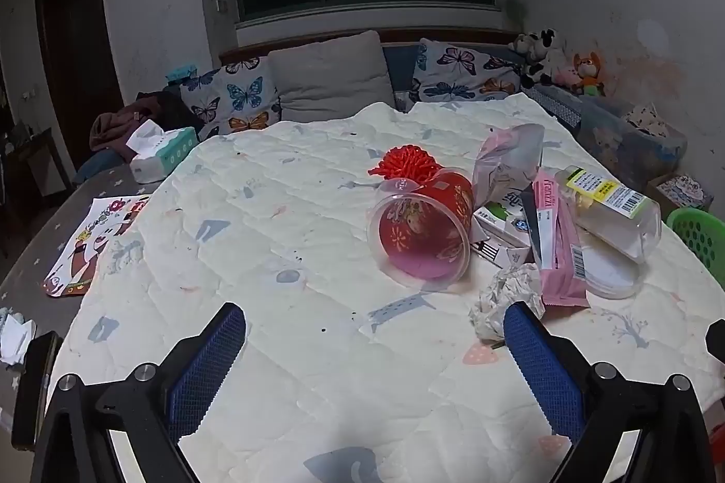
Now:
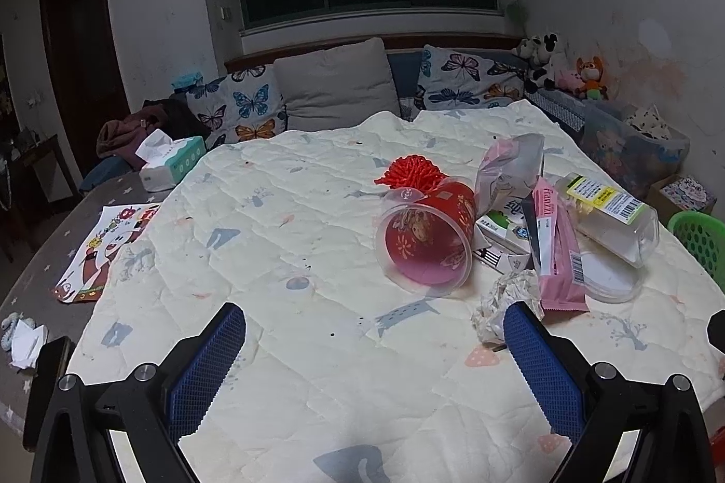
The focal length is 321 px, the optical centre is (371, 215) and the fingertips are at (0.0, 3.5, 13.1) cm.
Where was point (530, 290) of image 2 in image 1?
[531, 285]
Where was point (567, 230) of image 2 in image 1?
[568, 223]
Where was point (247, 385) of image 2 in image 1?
[237, 384]
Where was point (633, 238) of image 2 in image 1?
[635, 233]
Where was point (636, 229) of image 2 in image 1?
[639, 223]
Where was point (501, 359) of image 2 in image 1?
[500, 356]
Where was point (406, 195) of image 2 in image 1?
[401, 186]
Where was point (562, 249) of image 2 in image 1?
[563, 242]
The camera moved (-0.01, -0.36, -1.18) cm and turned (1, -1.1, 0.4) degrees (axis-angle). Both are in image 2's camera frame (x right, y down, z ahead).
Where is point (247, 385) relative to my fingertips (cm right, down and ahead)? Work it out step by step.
Same point in image 1: (237, 384)
Lens distortion: too large to triangulate
Depth by eye ≈ 22.1 cm
Right of the camera ≈ -10.1 cm
Down from the camera ≈ 14.0 cm
From the fingertips = (right, down, depth) - fingertips = (-10.1, 14.0, 22.1) - (0.0, 3.5, 13.1) = (-10.1, 10.5, 9.0) cm
Between the fingers? no
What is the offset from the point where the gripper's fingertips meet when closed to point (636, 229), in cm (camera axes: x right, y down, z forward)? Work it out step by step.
Same point in image 1: (639, 223)
Lens distortion: too large to triangulate
Depth by eye ≈ 22.2 cm
Right of the camera ≈ 24.7 cm
Down from the camera ≈ 1.3 cm
From the fingertips = (right, down, depth) - fingertips = (24.7, 1.3, 22.2) - (0.0, 3.5, 13.1) = (24.7, -2.2, 9.1) cm
Between the fingers? no
